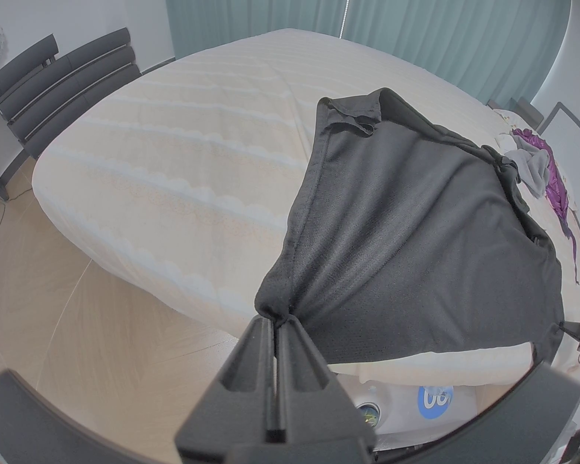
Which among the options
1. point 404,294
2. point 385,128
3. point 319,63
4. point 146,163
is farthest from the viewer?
point 319,63

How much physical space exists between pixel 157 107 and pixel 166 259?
269 millimetres

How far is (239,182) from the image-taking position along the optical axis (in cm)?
18.1

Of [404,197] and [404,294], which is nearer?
[404,294]

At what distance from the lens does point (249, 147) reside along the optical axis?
0.205m

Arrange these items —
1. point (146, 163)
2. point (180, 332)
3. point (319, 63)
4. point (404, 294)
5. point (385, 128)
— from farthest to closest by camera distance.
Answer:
1. point (180, 332)
2. point (319, 63)
3. point (385, 128)
4. point (146, 163)
5. point (404, 294)

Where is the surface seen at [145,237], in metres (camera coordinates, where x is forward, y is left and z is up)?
(0.146, 0.129, -0.007)

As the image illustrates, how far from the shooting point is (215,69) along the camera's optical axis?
0.328 meters

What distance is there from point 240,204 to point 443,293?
20.0 cm

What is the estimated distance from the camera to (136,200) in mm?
156

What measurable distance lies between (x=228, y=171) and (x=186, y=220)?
6.7 centimetres

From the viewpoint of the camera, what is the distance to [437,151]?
247 millimetres

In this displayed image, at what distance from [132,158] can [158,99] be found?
0.537 feet

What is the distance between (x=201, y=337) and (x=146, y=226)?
1.493 ft

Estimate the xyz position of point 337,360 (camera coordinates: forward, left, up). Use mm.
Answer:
(128, -36, -96)

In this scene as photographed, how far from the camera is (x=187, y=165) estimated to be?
0.596 ft

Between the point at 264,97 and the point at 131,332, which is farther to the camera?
the point at 131,332

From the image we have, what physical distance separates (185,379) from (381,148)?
2.240ft

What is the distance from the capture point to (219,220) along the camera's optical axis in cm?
16.0

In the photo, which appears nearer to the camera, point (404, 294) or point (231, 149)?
point (404, 294)

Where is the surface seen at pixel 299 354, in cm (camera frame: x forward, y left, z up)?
(6.6, -0.4, -4.6)

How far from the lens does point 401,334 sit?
0.130m

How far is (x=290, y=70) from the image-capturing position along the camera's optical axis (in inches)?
13.81
